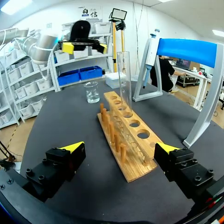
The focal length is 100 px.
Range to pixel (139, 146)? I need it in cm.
About 13.8 cm.
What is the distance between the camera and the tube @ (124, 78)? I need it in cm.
About 16.2 cm.
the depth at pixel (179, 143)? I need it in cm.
About 20.8 cm.
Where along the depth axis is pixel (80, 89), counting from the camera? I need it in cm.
About 61.2 cm.
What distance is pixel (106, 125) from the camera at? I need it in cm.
About 27.0 cm.
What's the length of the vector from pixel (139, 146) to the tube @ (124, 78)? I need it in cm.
About 11.4 cm.
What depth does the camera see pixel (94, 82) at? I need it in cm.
About 43.3 cm.
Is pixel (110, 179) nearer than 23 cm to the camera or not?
Yes.
